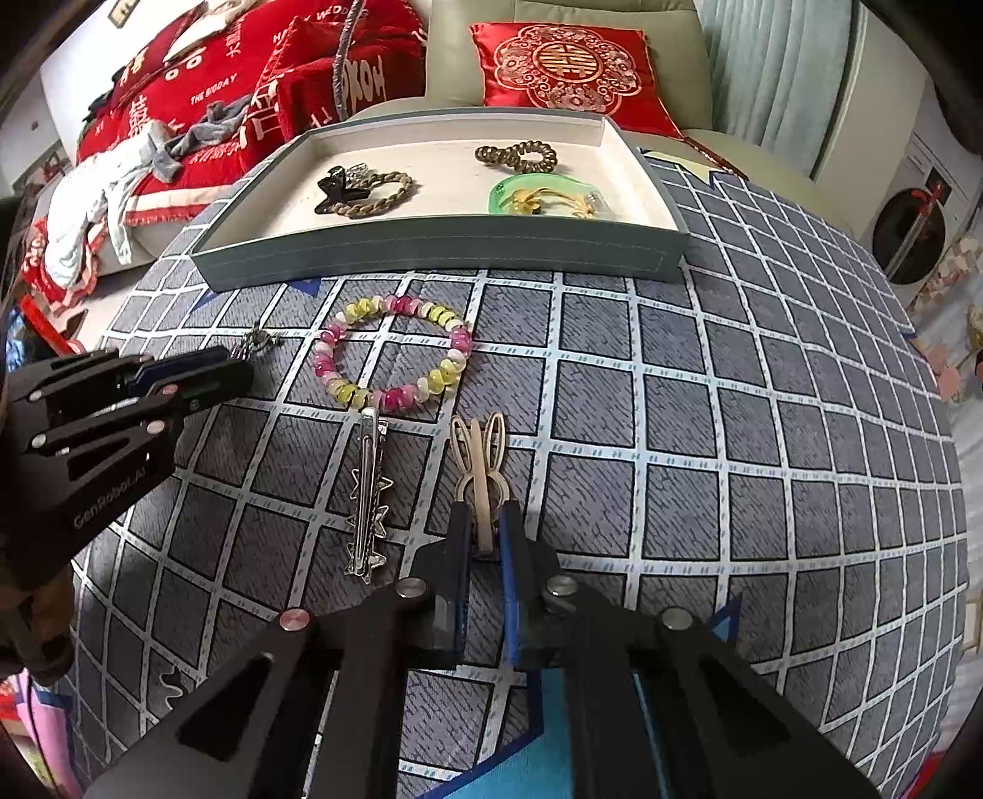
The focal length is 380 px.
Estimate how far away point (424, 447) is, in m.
0.14
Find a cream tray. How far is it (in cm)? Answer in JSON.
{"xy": [459, 236], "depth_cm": 16.9}
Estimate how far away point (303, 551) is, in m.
0.12
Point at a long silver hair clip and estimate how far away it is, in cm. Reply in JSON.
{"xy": [370, 484], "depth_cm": 12.9}
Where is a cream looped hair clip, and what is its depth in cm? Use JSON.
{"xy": [479, 456], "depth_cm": 13.9}
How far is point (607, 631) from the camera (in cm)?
5.9
